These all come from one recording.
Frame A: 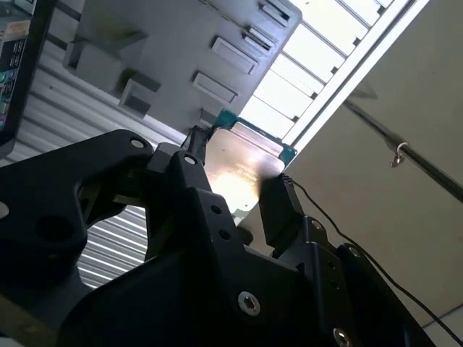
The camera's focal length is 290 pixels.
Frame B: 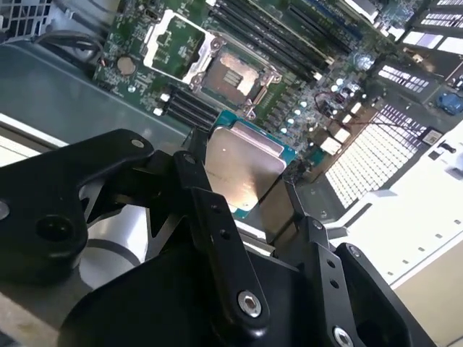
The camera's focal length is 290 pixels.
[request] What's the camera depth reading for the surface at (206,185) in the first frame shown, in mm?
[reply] 99mm
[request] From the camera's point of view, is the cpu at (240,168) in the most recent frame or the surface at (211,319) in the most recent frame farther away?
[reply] The cpu at (240,168) in the most recent frame
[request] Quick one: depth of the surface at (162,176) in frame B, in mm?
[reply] 101mm
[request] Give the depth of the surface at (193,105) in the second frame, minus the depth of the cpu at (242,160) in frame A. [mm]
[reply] 217mm
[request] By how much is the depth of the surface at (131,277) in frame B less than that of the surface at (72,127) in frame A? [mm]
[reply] 333mm
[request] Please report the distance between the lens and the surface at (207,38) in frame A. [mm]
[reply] 338mm
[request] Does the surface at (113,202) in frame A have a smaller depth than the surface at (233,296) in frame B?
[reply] No
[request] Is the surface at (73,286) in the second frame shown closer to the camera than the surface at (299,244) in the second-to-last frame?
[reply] Yes
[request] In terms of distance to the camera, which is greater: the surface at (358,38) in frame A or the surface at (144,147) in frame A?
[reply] The surface at (358,38) in frame A
